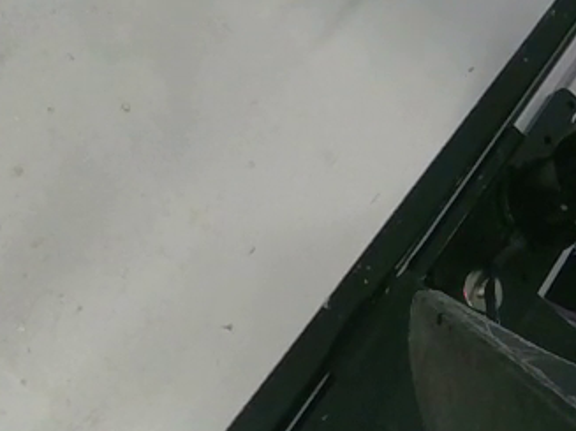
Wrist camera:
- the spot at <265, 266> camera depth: 483 mm
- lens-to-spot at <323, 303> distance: 492 mm
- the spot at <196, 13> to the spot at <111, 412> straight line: 264 mm
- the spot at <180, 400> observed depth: 443 mm
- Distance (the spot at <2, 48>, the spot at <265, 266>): 211 mm
